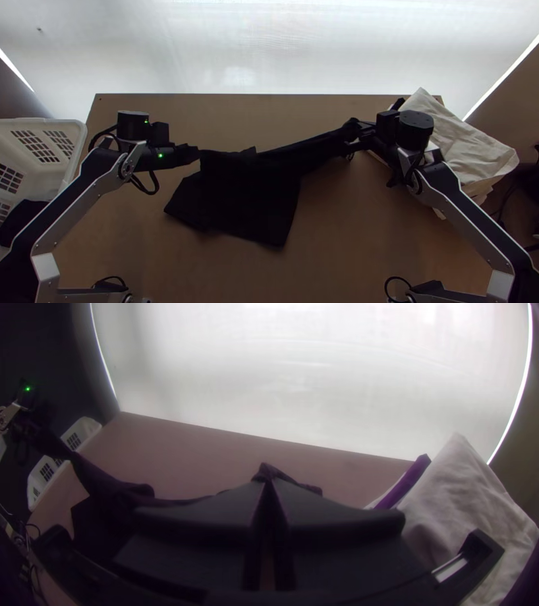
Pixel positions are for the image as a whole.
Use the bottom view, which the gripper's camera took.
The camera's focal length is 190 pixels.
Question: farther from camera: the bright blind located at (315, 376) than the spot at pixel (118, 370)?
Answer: No.

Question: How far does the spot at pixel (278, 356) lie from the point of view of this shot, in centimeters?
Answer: Roughly 47.6 centimeters.

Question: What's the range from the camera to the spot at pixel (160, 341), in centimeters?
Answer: Roughly 55.8 centimeters.

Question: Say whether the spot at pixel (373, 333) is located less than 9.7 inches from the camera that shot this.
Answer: No.

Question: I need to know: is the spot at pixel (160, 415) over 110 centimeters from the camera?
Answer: No.

